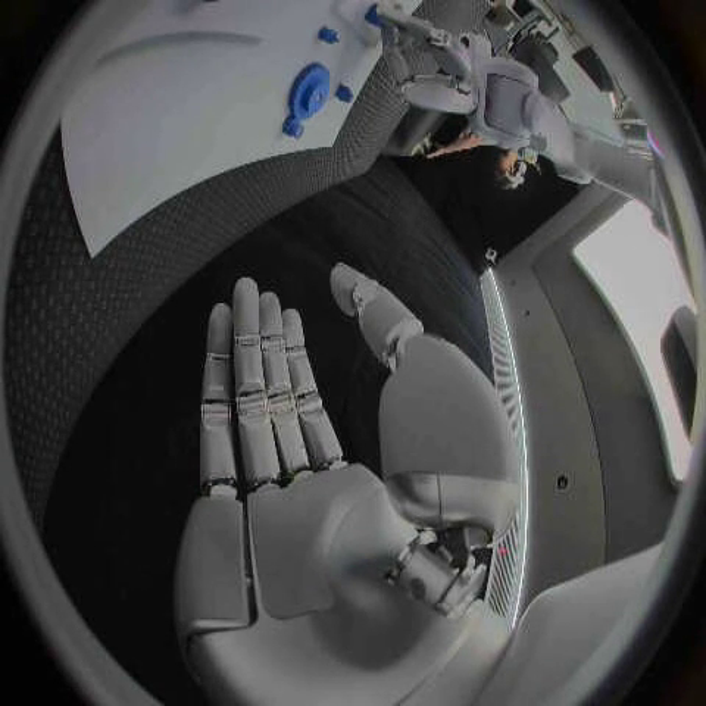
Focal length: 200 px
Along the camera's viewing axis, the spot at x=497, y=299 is 2.18 meters out.
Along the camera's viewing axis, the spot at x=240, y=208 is 0.22 meters out.
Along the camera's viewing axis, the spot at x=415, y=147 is 1.29 meters out.
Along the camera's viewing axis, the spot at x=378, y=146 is 0.53 meters out.
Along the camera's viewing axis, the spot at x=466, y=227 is 2.33 meters out.
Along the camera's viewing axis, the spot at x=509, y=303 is 2.00 meters out.
